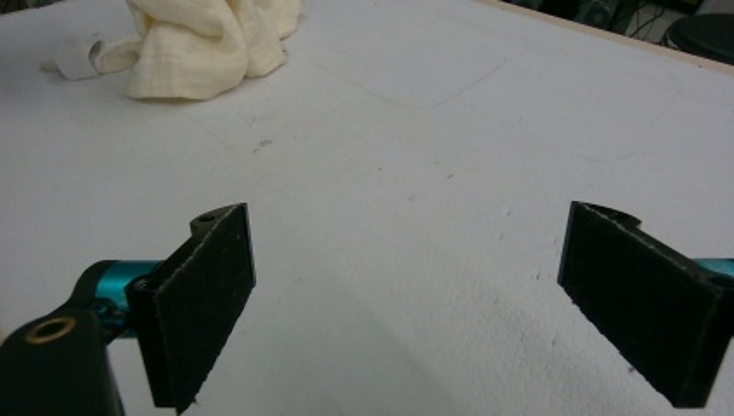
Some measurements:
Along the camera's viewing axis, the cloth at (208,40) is 29.8 cm out.
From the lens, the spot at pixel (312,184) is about 23.0 cm away.
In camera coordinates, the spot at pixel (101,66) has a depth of 33.4 cm.
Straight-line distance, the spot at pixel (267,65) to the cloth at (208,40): 4.9 cm.
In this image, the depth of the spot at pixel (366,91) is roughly 30.8 cm.
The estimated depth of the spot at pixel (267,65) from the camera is 32.5 cm.
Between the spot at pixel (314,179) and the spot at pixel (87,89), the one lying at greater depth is the spot at pixel (87,89).
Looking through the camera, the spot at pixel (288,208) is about 21.6 cm away.
